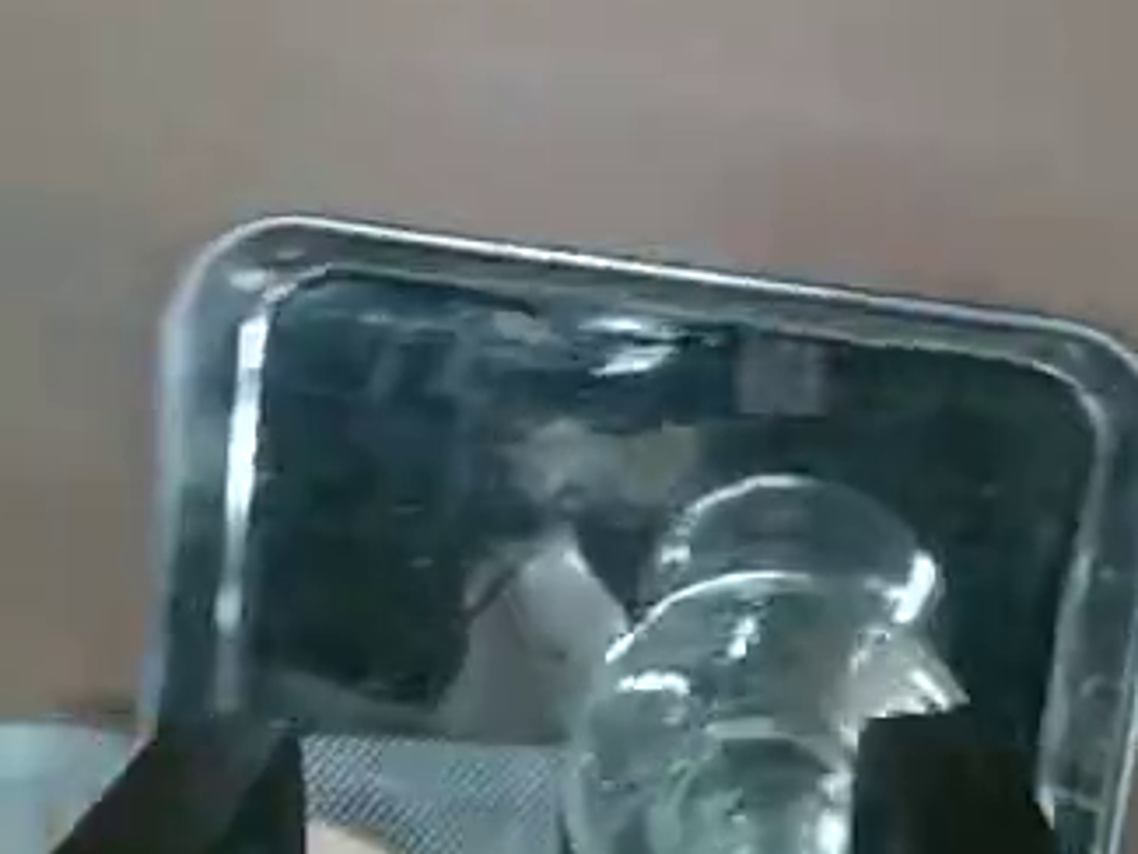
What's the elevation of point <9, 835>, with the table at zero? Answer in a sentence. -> It's 3.1cm up.
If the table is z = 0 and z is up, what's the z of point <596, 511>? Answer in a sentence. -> Its height is 0.0cm.
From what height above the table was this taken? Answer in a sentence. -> The camera is at 28.4cm.
